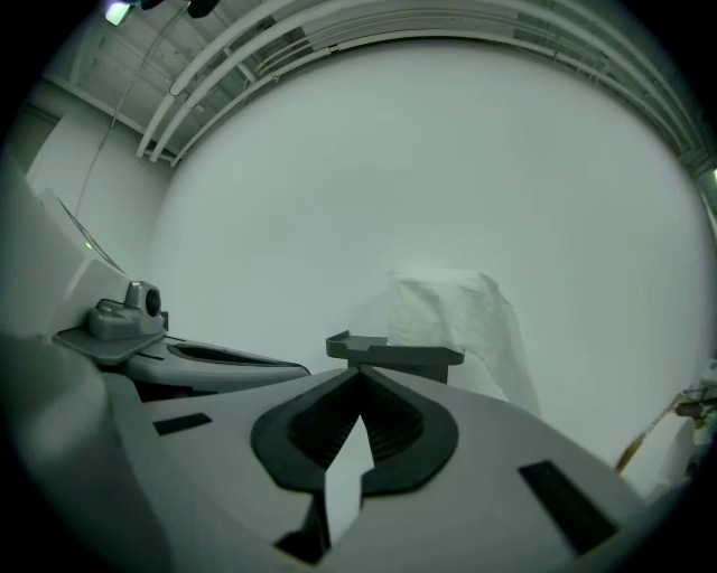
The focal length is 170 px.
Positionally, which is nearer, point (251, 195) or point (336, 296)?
point (336, 296)

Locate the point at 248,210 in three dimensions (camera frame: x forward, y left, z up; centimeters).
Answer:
(41.6, 32.5, 21.8)

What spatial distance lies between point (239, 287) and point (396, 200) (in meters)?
0.43

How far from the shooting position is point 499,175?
0.795 feet

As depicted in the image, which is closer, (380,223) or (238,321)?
(380,223)

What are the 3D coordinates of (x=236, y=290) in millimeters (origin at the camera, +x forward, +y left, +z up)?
(390, 325, -12)

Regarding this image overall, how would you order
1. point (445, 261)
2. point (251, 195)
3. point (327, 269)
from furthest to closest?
point (251, 195), point (327, 269), point (445, 261)

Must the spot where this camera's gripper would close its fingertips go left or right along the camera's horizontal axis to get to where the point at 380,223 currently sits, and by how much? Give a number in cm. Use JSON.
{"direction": "right", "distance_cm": 4.4}

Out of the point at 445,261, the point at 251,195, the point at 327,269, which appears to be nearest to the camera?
the point at 445,261

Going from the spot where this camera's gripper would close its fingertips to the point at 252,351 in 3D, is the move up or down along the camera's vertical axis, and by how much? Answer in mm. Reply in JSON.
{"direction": "down", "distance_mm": 107}

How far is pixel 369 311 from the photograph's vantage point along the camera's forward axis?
28.7 cm

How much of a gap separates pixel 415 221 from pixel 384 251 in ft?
0.25

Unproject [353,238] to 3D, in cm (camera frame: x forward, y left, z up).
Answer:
(31.1, 1.2, 8.8)

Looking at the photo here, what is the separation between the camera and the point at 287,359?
1.060 ft

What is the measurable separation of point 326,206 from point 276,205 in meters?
0.15

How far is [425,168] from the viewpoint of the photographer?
0.29 metres

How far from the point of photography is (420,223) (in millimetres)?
278

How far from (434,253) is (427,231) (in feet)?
0.14

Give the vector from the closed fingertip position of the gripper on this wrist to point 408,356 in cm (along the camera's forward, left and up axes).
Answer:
(6.8, -6.0, -2.5)

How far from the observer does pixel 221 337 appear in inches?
15.55

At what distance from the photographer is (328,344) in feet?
0.67

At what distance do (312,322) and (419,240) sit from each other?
0.820ft

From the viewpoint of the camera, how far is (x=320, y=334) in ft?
1.01

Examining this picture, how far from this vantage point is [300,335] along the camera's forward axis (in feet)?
1.05

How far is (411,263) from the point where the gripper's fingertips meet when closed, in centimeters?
21.3

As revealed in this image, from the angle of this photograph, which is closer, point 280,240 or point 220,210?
point 280,240

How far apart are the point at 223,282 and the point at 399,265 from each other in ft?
1.58
